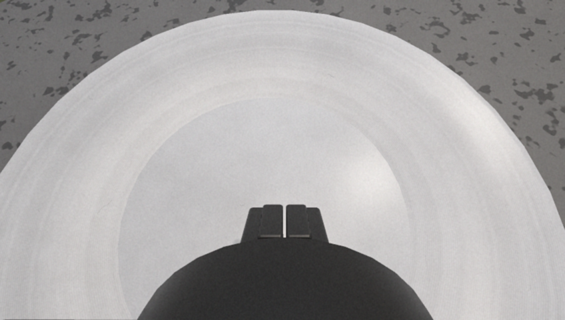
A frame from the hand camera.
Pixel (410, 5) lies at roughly 19.4 centimeters from the camera.
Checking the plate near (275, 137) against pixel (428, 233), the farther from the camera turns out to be the plate near (275, 137).
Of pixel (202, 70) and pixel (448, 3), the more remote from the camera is pixel (448, 3).
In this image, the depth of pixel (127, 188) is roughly 13.8 centimeters.
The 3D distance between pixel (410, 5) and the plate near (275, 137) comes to 15.2 centimeters.
